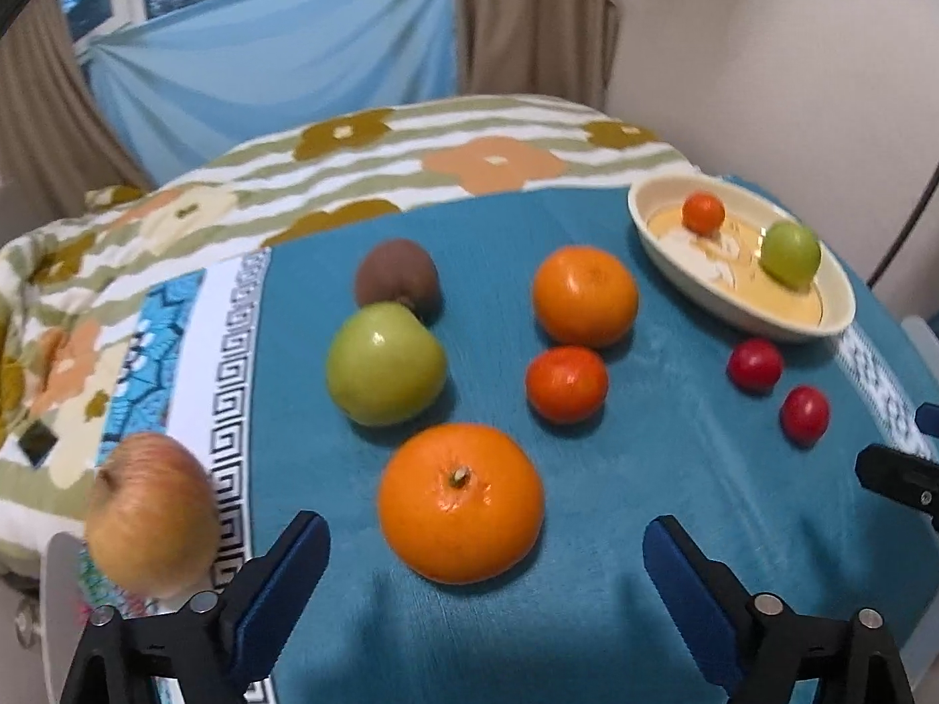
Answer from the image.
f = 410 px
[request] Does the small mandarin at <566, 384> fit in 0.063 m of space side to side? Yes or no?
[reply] Yes
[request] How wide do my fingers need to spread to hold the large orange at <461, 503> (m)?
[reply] ~0.058 m
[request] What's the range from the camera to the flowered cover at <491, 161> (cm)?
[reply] ~73.7 cm
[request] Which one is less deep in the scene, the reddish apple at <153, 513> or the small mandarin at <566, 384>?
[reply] The reddish apple
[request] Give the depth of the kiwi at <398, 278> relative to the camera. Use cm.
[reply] ~21.0 cm
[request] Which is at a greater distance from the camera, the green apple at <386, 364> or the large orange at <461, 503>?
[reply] The green apple
